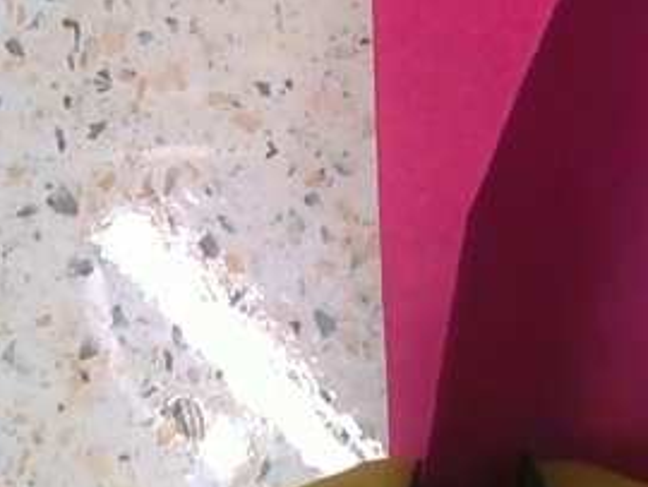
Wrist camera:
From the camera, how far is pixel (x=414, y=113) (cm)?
9.9
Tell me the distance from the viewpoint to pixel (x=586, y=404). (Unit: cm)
9.1
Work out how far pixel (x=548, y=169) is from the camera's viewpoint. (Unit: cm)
9.1
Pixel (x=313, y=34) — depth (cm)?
10.4
